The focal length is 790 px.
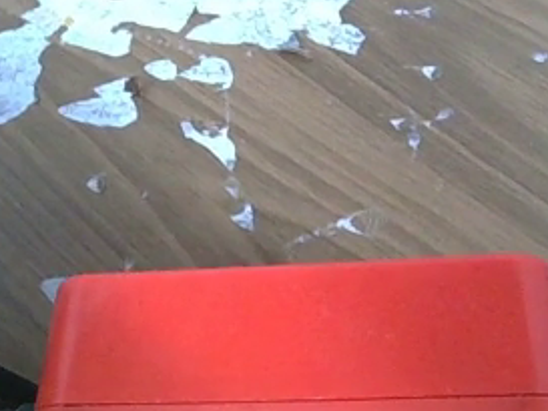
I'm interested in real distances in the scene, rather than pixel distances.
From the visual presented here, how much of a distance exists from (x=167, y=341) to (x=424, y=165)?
0.095m

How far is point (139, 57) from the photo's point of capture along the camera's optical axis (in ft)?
0.618

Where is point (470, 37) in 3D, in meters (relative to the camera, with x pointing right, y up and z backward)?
(0.046, 0.040, -0.183)

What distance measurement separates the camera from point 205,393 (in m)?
0.084

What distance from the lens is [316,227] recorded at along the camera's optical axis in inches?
6.41

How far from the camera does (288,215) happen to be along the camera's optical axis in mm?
165

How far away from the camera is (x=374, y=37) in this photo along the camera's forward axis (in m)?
0.185

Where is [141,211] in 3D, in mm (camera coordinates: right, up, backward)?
(-28, -1, -168)

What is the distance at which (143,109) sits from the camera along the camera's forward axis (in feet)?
0.593

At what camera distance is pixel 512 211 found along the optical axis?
0.161 metres

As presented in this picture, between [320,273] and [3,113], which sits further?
[3,113]

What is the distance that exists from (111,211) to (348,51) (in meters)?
0.066

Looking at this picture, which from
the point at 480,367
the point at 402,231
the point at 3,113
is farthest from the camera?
the point at 3,113

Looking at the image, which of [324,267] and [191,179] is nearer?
[324,267]

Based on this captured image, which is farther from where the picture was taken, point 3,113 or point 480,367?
point 3,113

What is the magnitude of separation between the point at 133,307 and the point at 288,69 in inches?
4.11

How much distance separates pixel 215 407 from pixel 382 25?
0.414ft

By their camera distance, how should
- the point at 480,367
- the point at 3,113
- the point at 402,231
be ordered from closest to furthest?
the point at 480,367 < the point at 402,231 < the point at 3,113

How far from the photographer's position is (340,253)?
16.0 centimetres

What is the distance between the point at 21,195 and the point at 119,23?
0.167ft

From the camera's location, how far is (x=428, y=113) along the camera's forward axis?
0.570 feet

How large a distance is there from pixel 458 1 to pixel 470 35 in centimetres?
1.1

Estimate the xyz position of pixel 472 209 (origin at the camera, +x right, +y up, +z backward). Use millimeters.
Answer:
(41, -1, -162)
